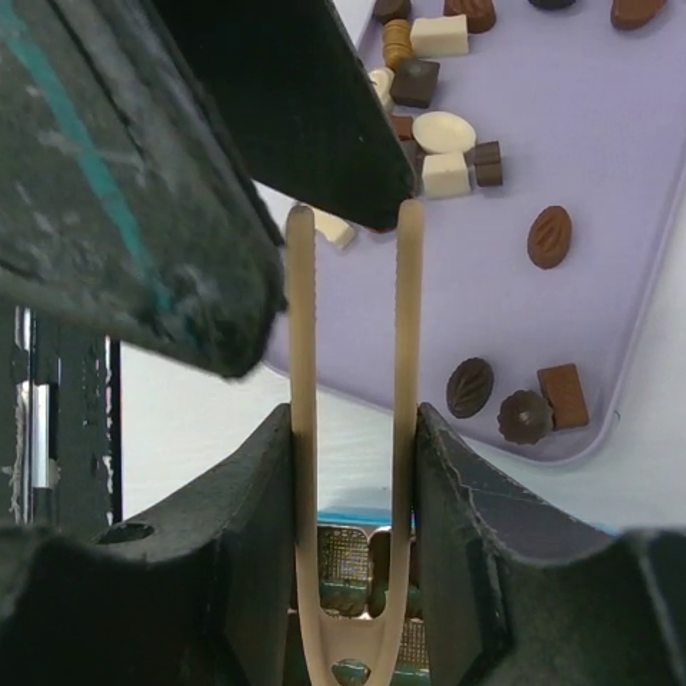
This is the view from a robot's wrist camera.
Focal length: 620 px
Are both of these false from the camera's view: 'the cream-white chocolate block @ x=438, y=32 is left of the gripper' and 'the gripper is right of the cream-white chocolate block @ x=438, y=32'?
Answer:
Yes
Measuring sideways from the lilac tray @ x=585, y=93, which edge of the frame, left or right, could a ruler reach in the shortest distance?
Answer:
Right
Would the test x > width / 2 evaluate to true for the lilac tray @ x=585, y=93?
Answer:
Yes
